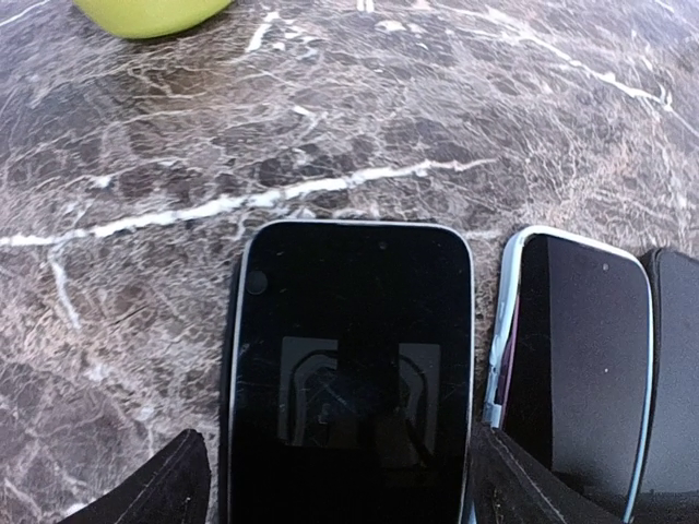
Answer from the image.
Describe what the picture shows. Phones with dark screens lie side by side on a brown marble-patterned surface with white veins, with part of a yellow-green object at the top and dark gripper fingers at the bottom.
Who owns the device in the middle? I can't tell from the photo who owns it.
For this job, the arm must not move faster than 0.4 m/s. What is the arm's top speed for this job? The arm's top speed is 0.4 m/s.
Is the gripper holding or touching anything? Its fingers are on either side of the middle phone, but I can't tell whether they are touching it.
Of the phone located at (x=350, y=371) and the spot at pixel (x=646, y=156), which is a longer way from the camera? The spot at pixel (x=646, y=156)
